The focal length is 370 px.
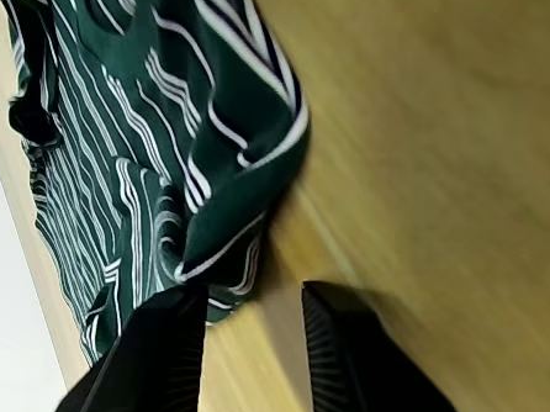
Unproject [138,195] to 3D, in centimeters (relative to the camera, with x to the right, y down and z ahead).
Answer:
(-6.2, -0.5, 16.8)

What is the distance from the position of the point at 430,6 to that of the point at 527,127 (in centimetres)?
2.7

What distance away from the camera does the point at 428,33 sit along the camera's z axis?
2.93 inches

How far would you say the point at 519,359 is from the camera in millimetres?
68

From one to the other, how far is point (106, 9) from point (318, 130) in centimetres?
11.7

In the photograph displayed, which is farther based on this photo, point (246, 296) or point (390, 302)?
point (246, 296)

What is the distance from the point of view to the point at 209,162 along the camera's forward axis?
0.342 ft

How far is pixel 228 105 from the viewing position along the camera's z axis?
95 mm

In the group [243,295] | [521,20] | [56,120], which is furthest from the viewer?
[56,120]

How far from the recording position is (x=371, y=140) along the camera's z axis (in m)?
0.082

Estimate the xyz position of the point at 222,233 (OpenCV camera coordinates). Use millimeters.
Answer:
(-13, 7, 91)

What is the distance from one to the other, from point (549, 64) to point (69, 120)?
0.253 m

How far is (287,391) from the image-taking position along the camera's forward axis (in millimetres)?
115

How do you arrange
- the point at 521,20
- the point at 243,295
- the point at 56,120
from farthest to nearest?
the point at 56,120 → the point at 243,295 → the point at 521,20

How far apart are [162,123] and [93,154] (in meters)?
0.108

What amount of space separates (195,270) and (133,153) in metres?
0.091

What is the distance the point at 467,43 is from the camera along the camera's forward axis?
7.0 centimetres

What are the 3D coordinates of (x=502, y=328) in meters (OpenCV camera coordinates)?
(0.041, 0.022, 0.069)

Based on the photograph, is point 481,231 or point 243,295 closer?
point 481,231

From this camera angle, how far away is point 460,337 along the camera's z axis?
0.074 m

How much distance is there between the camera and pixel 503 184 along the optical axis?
0.068 metres

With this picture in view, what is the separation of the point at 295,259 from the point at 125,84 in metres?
0.105
